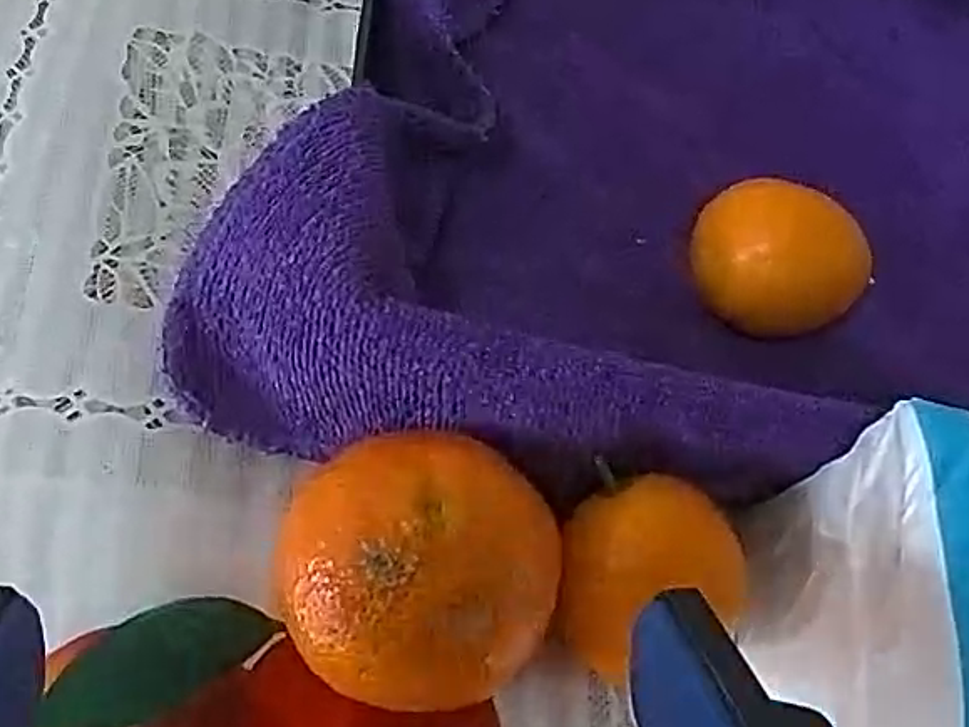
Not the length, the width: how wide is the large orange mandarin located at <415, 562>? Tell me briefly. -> That'd be about 4.1 centimeters.
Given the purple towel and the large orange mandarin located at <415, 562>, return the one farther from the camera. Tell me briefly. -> The purple towel sits farther back.
